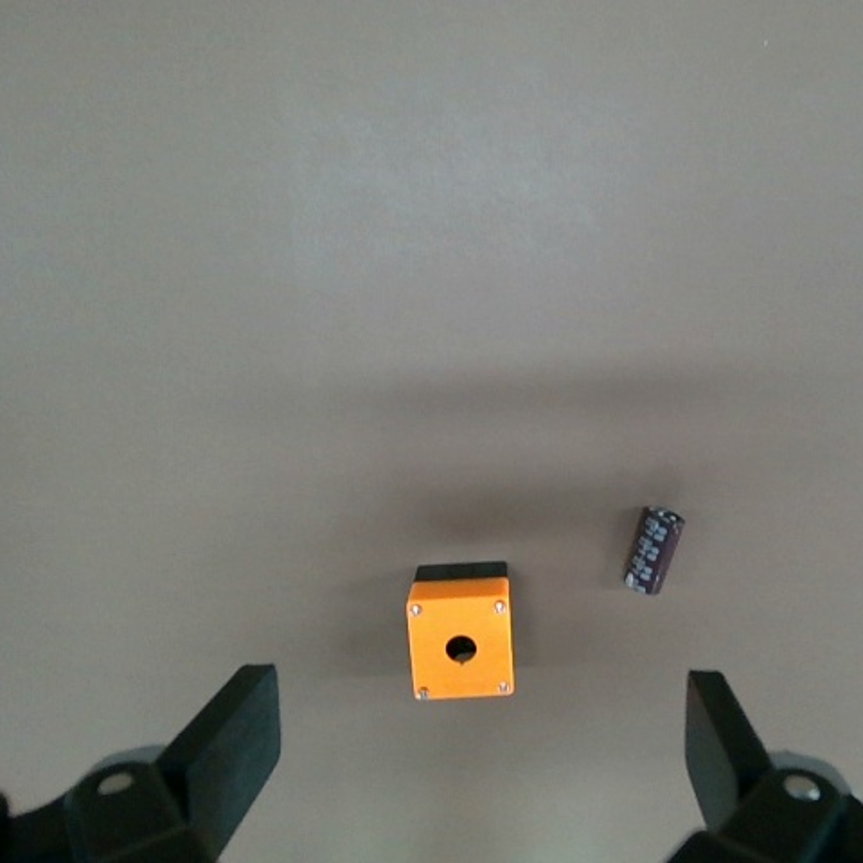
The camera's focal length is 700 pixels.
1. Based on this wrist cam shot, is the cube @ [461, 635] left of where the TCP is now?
yes
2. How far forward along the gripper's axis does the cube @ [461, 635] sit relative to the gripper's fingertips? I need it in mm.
Still 326 mm.
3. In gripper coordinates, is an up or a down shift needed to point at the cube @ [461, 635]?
Shift down.
